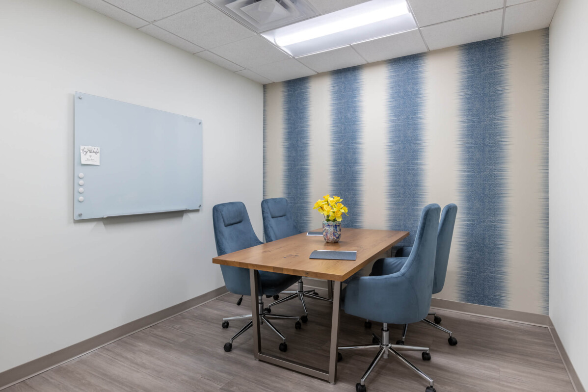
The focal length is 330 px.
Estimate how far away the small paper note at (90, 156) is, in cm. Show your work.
Edges: (90, 146), (90, 164)
Real size ≈ 14.3 cm
Size in pixels = 164 - 146 = 18 px
Depth = focal length × real size / size in pixels = 330 × 14.3 / 18 = 262.2 cm
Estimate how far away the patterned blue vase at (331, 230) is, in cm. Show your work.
Edges: (331, 221), (331, 243)
Real size ≈ 18.9 cm
Size in pixels = 243 - 221 = 22 px
Depth = focal length × real size / size in pixels = 330 × 18.9 / 22 = 283.5 cm
